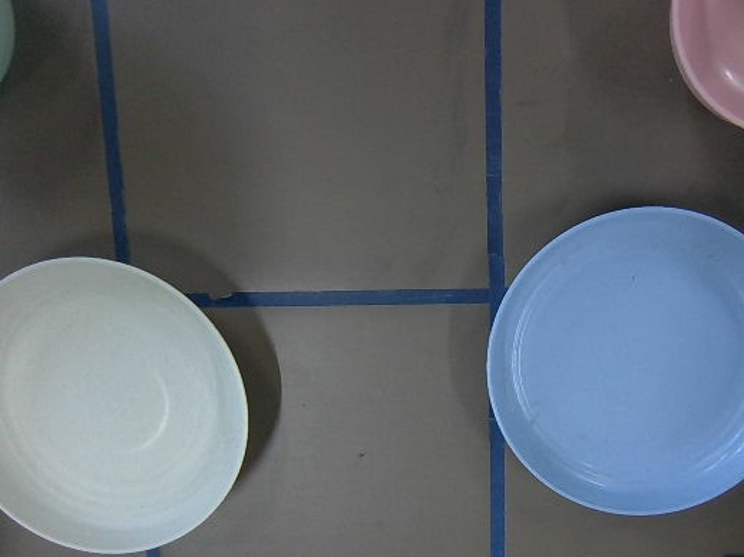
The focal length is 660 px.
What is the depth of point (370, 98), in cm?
42.0
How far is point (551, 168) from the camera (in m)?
0.426
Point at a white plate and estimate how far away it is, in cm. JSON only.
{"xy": [108, 405], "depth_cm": 45.3}
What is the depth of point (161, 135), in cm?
42.7
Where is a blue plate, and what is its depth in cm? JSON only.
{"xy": [645, 360], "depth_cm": 44.5}
